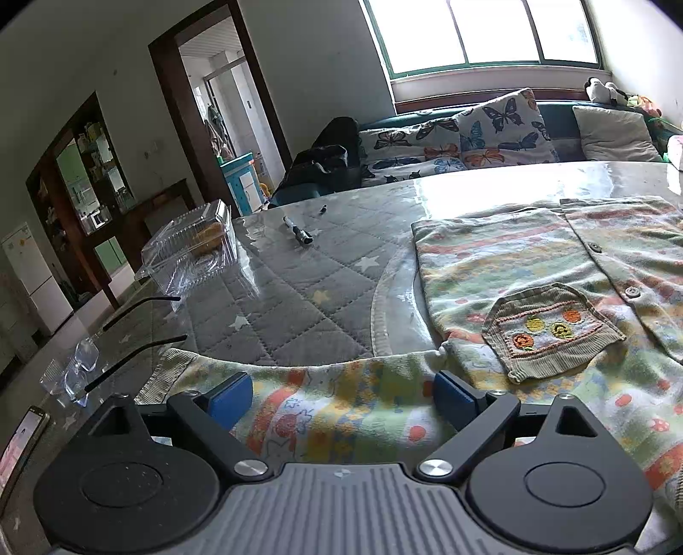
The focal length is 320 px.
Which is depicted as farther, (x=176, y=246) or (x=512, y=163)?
(x=512, y=163)

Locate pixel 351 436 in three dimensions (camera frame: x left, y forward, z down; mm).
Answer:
(-4, 146, 67)

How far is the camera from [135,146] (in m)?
2.18

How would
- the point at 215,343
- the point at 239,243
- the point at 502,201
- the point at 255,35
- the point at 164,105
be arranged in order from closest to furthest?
the point at 215,343, the point at 502,201, the point at 239,243, the point at 255,35, the point at 164,105

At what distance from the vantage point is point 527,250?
24.7 cm

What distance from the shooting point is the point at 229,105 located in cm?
356.7

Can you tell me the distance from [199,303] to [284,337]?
15.8 cm

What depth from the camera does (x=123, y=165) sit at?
2.30 m

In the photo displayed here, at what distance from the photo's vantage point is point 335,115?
1.85 metres

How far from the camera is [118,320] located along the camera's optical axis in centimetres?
37.0

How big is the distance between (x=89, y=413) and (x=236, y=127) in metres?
4.48

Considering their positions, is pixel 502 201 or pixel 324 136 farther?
pixel 324 136

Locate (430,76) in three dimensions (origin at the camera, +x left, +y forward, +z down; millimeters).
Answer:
(-703, 2050, -1827)

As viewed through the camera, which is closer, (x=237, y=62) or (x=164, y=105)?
(x=164, y=105)

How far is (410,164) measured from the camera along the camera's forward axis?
1612mm

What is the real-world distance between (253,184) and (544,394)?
12.418ft

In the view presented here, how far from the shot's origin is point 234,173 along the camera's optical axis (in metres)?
3.07

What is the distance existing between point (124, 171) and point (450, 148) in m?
2.85

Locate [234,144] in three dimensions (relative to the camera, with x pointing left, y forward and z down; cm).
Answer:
(151.0, 384.8, -217.4)

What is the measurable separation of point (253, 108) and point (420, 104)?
2918 mm

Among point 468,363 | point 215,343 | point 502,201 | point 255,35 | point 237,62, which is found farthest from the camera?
point 237,62

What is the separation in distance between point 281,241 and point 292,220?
0.08 m

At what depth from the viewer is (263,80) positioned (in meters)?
1.78
